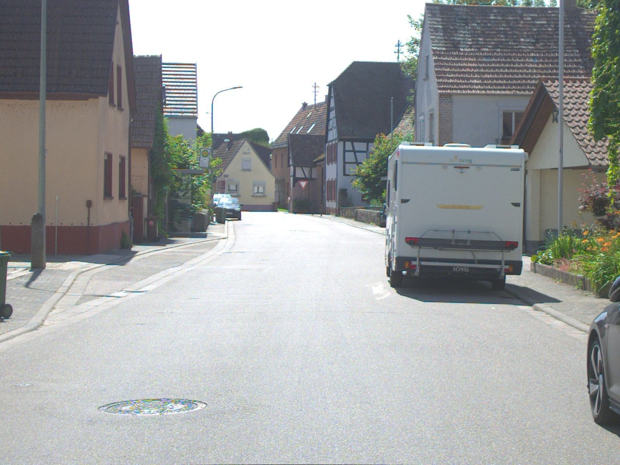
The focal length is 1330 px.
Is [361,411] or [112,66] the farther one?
[112,66]

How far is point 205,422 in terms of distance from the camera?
30.7ft

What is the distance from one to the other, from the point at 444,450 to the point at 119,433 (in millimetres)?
2238

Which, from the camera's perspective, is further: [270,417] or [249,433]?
[270,417]

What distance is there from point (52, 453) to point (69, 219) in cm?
2918

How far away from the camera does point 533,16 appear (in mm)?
56811

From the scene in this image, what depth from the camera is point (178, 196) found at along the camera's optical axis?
55.2 meters

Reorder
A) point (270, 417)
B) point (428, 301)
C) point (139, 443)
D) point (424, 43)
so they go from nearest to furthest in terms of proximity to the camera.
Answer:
point (139, 443)
point (270, 417)
point (428, 301)
point (424, 43)

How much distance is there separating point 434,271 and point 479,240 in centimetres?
97

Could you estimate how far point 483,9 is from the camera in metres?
56.7

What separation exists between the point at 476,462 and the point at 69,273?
856 inches

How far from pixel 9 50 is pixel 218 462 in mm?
31239

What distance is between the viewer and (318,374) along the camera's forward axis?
1211 cm

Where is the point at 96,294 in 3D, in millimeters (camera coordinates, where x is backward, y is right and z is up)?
(-24110, -3879, -1122)

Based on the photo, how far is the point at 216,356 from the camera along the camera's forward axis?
13624mm

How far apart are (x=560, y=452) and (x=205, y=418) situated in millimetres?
2652

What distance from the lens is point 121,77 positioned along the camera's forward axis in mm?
37215

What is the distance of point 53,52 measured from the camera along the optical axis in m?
37.6

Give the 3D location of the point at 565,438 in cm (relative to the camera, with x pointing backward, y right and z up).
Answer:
(-891, 171, -137)

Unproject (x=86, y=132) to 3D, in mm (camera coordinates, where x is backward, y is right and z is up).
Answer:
(-36978, -6222, 2764)

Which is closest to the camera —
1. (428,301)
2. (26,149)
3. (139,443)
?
(139,443)

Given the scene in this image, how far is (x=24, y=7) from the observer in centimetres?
3855

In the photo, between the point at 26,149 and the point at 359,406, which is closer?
the point at 359,406
